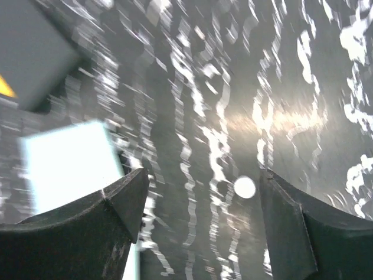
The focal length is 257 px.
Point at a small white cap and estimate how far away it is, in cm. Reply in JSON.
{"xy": [244, 187], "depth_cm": 29.4}
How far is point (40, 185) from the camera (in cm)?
33.4
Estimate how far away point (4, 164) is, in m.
0.34
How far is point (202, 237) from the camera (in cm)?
30.2
